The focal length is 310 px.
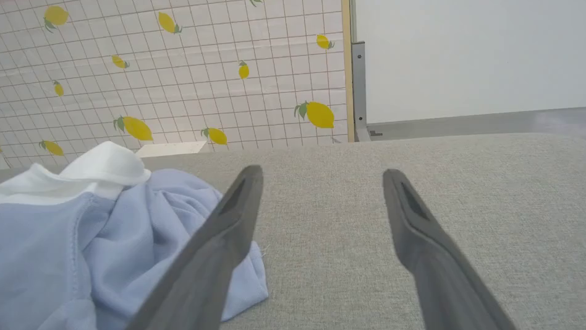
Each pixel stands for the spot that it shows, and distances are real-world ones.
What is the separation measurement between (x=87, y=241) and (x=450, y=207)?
0.280 metres

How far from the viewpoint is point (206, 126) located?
956 mm

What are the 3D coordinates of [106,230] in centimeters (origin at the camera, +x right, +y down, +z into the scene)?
(-11.5, 4.1, 19.7)

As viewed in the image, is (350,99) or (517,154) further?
(350,99)

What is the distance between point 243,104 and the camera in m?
0.903

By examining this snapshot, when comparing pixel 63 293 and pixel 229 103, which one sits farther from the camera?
pixel 229 103

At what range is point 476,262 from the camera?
222mm

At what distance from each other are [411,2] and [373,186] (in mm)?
794

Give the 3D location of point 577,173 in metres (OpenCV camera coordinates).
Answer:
(0.312, 0.010, 0.309)

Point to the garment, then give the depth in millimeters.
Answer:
(58, 247), 170 millimeters

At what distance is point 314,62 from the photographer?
0.813 metres

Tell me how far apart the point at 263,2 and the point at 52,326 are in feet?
2.533

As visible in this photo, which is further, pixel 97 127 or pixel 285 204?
pixel 97 127

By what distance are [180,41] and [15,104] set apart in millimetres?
620

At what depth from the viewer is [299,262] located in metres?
0.237

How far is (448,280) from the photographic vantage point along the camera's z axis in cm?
6.6

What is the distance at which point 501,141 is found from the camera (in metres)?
0.377

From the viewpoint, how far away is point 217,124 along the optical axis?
948mm
